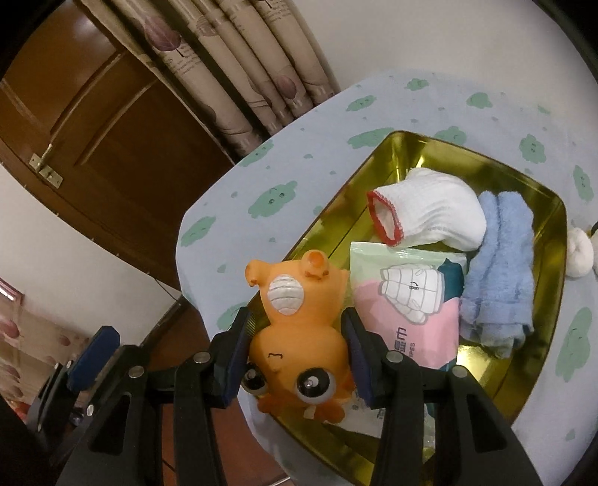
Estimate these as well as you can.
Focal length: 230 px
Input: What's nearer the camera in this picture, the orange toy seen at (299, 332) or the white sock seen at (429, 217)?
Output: orange toy
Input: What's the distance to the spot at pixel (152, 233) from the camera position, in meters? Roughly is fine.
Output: 0.77
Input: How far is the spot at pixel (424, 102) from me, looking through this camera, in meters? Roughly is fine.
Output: 0.26
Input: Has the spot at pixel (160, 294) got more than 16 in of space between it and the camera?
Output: Yes.
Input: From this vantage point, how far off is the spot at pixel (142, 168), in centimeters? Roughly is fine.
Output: 62
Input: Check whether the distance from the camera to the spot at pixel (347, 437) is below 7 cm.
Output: No.
